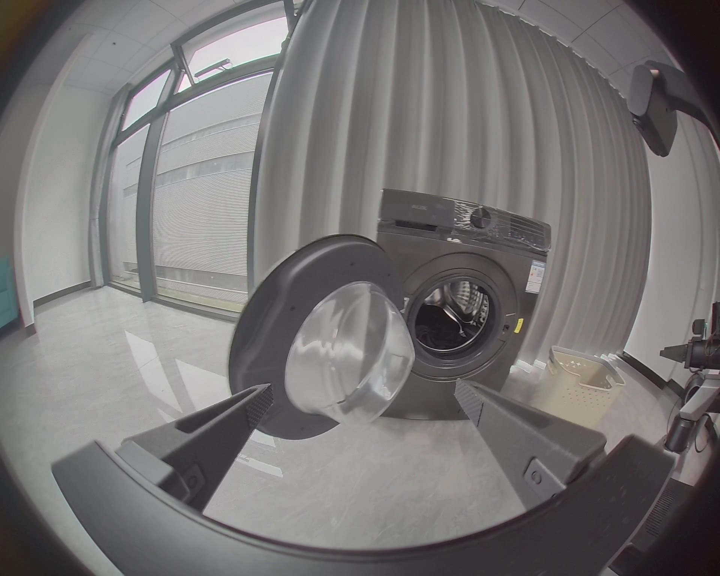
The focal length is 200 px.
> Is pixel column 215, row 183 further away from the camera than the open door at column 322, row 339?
Yes
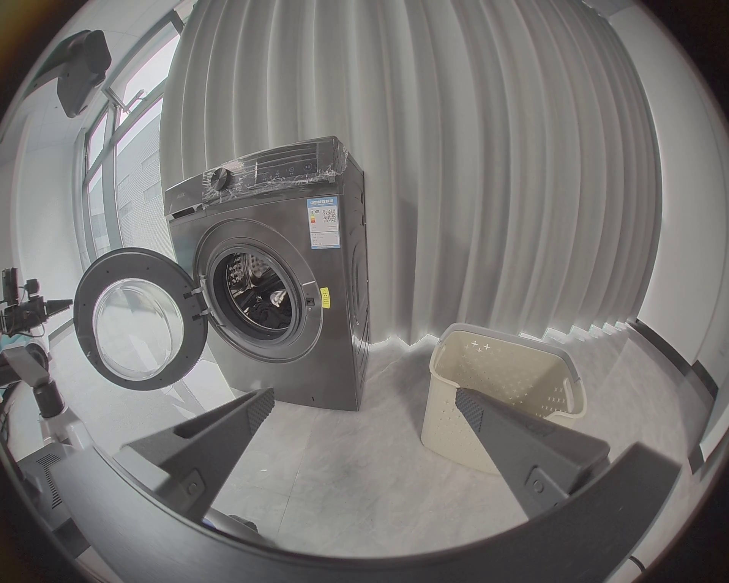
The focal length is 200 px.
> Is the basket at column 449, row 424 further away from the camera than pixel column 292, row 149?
Yes
